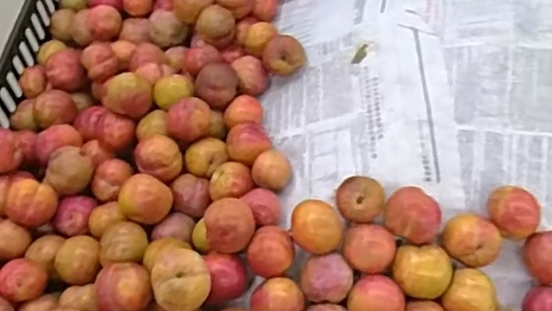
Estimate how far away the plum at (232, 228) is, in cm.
50.4
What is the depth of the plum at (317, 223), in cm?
50.4
